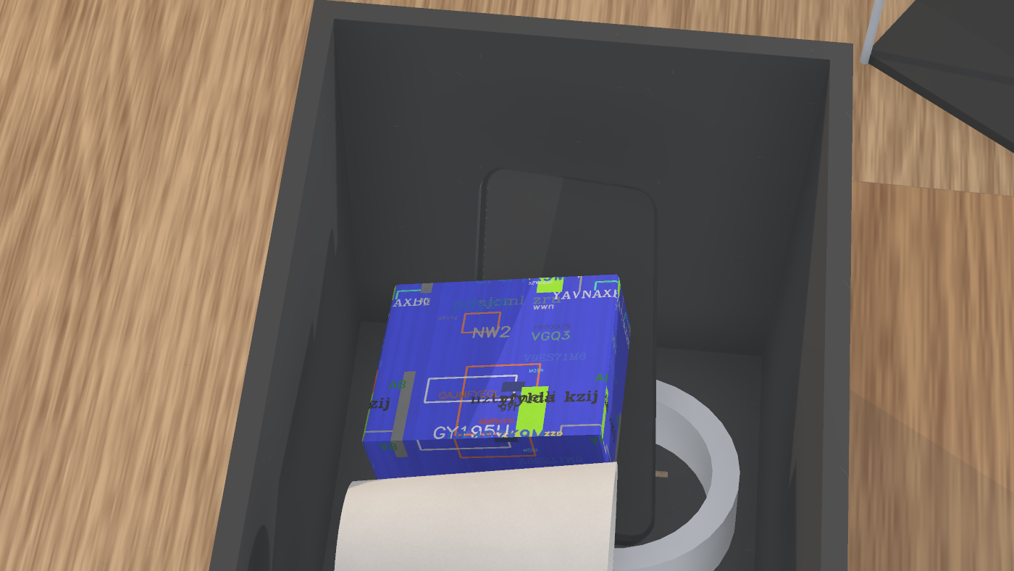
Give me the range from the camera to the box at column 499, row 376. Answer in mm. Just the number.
745

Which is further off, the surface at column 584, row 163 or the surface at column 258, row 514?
surface at column 584, row 163

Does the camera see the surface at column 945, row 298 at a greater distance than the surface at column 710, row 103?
Yes

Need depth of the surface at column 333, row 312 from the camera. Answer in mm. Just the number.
860

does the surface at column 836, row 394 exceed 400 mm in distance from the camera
Yes

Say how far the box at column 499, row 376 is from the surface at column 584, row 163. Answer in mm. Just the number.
133

